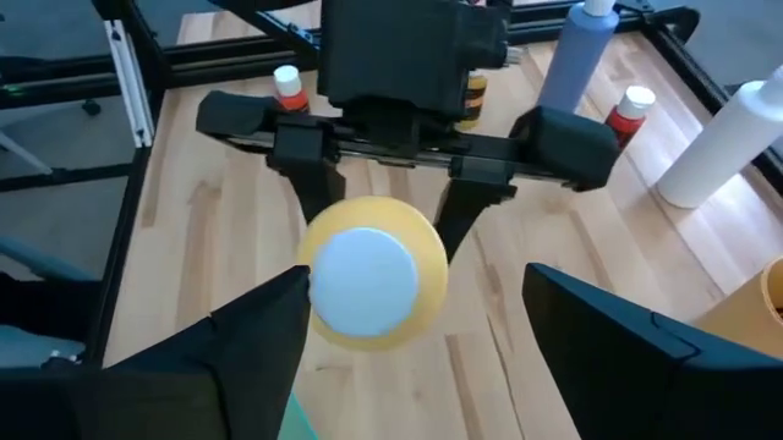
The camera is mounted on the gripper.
The yellow cup at x=743, y=319 — how much sideways and how much up or down to line up (millimetres)? A rough figure will do. Answer in a sentence. To line the gripper up with the yellow cup at x=743, y=319, it should move 256 millimetres right and 122 millimetres down.
The yellow cup at x=743, y=319: how far in front of the fingers, along the direction the hand points (millimetres)? A rough figure will do. Answer in a sentence. Counting only the direction the gripper points, the yellow cup at x=743, y=319 is ahead of the jaw tips by 155 millimetres.
